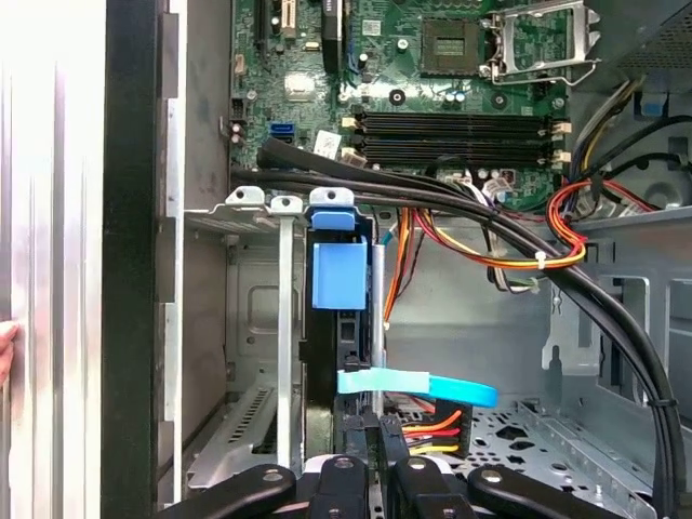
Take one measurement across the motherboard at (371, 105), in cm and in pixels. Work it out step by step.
True size ≈ 24.3 cm
Edges: (231, 105), (568, 105)
Size in the image = 568 - 231 = 337 px
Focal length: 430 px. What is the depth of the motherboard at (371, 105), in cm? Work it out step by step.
Distance = focal length × true size / size in the image = 430 × 24.3 / 337 = 31.0 cm
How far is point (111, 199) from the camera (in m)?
0.152
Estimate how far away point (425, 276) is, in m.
0.329
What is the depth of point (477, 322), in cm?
32.9
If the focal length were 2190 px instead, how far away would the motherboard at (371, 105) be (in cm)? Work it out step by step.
Distance = focal length × true size / size in the image = 2190 × 24.3 / 337 = 157.9 cm
